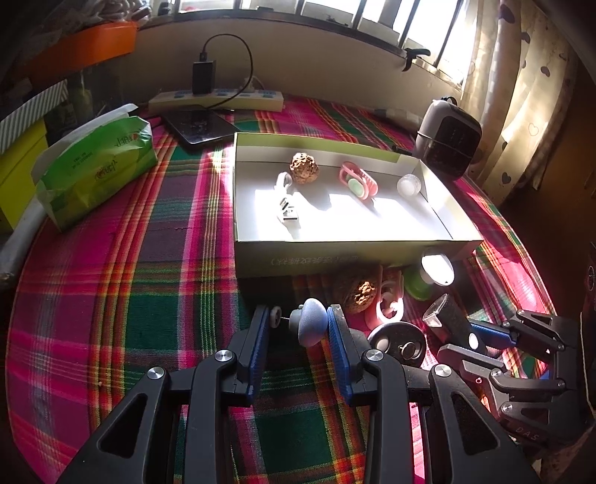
### How wide should I open the fingers to get around the blue-grey knob at (311, 327), in inches?
0.8 inches

### What's the depth of the blue-grey knob at (311, 327) in this frame, in inches?
4.2 inches

### I'm trying to figure out if the cloth at (111, 298) or the nut at (304, 168) is closer to the camera. Which?
The cloth

